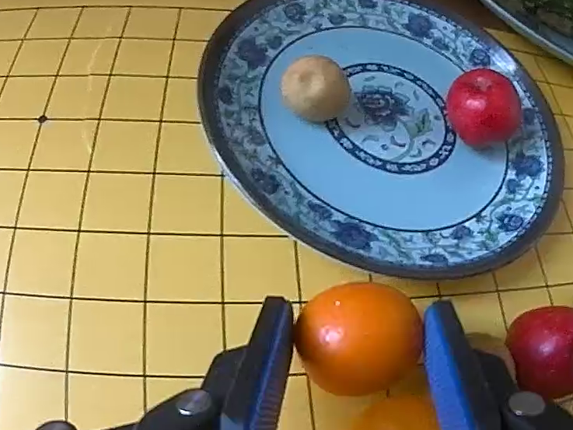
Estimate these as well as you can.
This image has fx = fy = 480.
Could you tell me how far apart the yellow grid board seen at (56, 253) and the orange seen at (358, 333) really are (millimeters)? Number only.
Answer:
95
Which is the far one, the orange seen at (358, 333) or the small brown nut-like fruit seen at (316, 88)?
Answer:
small brown nut-like fruit
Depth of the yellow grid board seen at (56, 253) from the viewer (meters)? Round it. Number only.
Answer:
0.13
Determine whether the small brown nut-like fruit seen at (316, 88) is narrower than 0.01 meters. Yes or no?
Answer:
No.
